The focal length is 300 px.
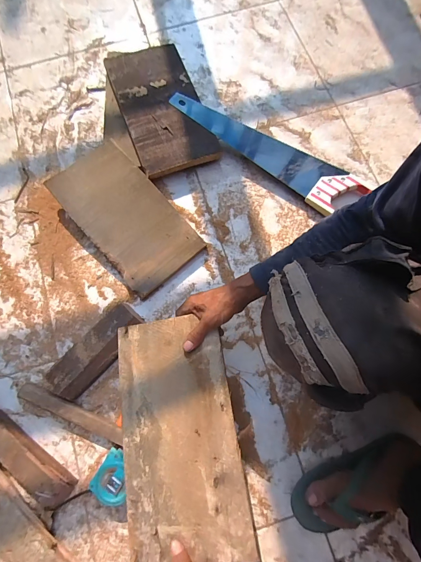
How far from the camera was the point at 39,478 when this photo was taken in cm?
52.0

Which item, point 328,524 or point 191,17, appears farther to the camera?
point 191,17

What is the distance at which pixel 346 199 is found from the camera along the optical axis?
0.689m

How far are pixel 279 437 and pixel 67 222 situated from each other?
64.8 cm

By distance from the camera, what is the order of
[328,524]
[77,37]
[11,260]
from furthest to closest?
[77,37]
[11,260]
[328,524]

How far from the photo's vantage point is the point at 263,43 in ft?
2.738

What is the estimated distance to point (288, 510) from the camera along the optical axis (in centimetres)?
54.3

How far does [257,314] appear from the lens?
0.629 metres

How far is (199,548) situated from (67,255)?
0.583m

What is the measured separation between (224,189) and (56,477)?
2.210 feet

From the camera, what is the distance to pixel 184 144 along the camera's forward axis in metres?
0.681

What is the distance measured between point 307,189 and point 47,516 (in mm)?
831

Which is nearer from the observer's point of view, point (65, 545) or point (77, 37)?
point (65, 545)

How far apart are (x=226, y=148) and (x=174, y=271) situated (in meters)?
0.323

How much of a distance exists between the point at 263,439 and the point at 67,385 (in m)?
0.385

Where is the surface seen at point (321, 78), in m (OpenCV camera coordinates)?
(0.298, -0.544, 0.798)

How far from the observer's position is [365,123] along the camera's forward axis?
754mm

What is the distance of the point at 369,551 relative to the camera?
0.523 metres

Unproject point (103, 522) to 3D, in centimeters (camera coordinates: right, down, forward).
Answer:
(-19.4, 43.8, 53.9)

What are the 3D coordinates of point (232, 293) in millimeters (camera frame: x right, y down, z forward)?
(34, 18, 461)

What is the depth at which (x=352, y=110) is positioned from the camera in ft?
2.512

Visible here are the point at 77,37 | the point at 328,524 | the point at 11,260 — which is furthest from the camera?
the point at 77,37

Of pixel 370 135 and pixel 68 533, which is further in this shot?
pixel 370 135
